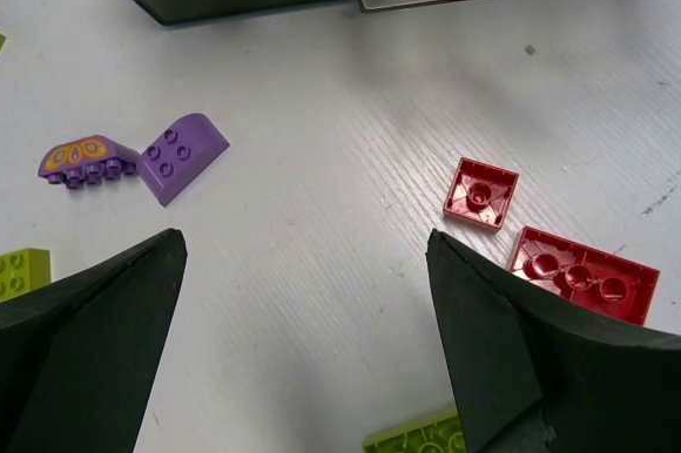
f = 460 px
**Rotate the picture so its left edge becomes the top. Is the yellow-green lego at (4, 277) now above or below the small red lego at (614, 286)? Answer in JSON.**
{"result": "above"}

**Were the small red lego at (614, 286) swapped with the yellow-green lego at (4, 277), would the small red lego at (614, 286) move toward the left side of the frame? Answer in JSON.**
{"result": "yes"}

